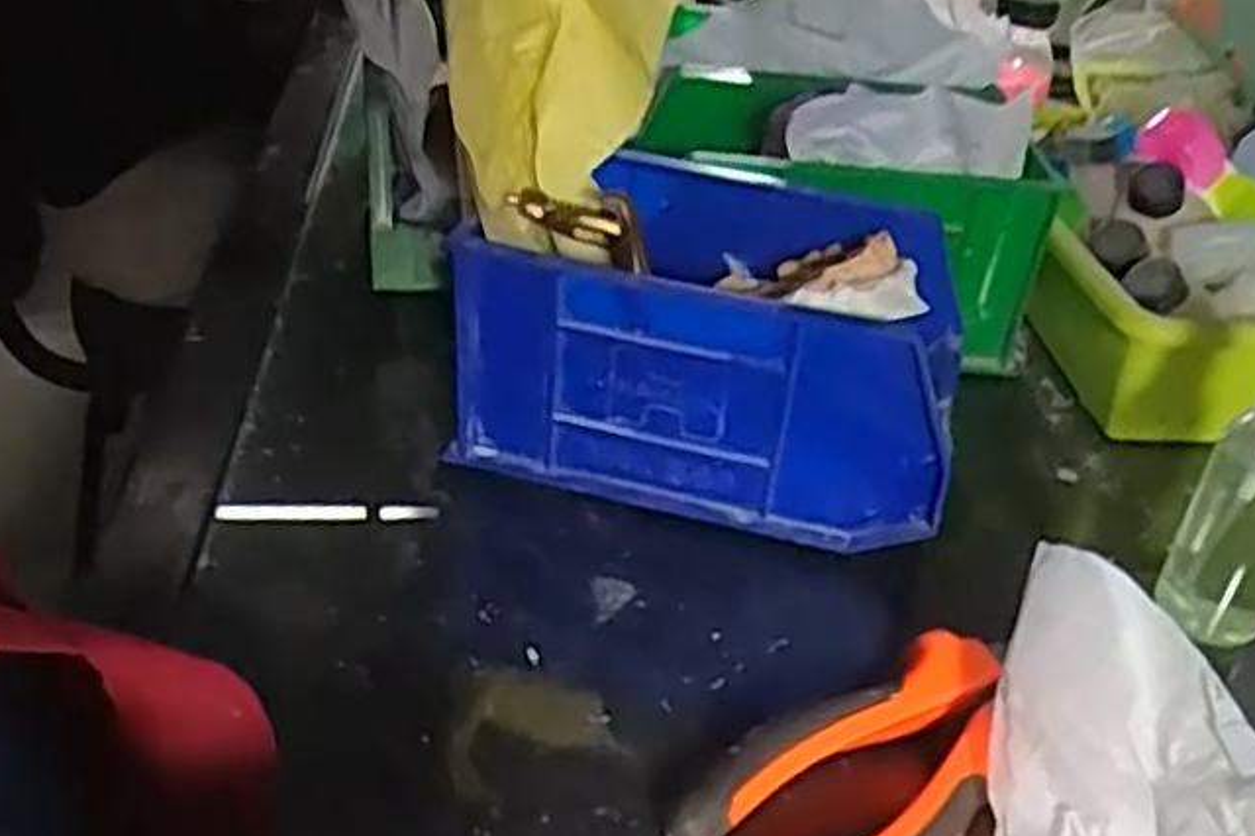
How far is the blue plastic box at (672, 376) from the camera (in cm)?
44.7
